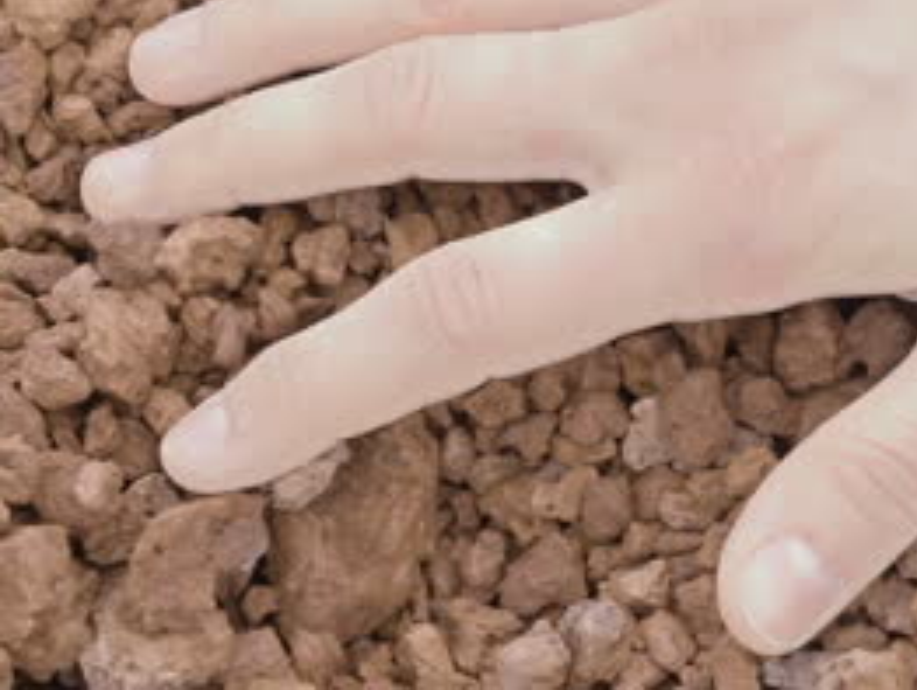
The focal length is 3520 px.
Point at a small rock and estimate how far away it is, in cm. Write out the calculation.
Pixel: (358, 537)
Edge pixels: (302, 628), (425, 425)
Apparent span = sqrt((425 - 302)**2 + (628 - 425)**2) = 237 px
Physical span ~ 3.9 cm
Distance from the camera = focal length * physical span / apparent span = 3520 * 3.9 / 237 = 57.9 cm
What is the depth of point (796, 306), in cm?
59.3
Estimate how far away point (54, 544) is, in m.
0.56
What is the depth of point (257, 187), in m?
0.59
